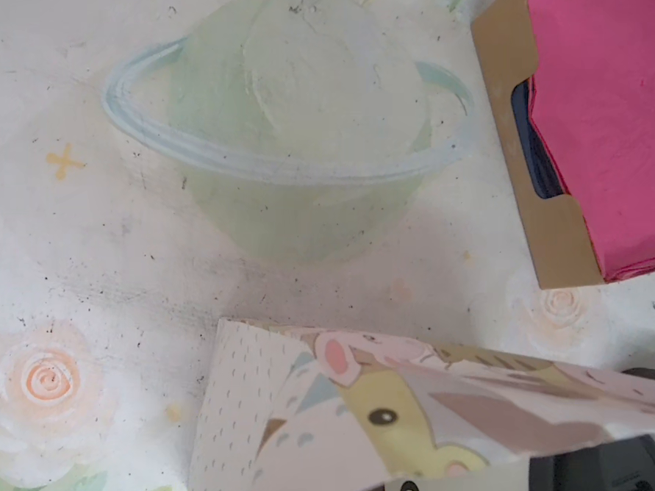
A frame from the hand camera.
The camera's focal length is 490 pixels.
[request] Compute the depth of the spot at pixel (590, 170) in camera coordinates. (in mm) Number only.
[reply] 389
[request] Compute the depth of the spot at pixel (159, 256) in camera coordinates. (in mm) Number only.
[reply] 323
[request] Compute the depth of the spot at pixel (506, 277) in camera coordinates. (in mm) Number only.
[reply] 405
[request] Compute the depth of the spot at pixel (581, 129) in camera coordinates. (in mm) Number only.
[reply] 391
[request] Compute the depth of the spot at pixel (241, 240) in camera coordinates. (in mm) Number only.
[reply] 343
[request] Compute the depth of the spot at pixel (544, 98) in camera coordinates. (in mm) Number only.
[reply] 380
